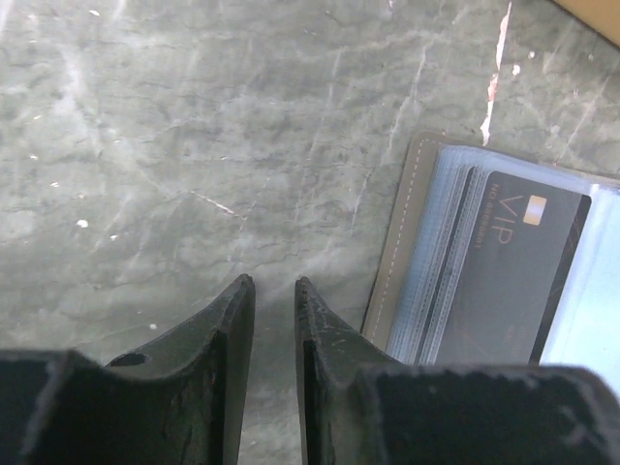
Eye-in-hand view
- How far does the hand need to go straight ahead to be even with the credit card @ (532, 213)? Tell me briefly.
- Estimated 1.2 inches.
- What lateral offset do the fingertips have to make up to be aligned with the credit card @ (532, 213)? Tell me briefly.
- About 3.9 inches right, I think.
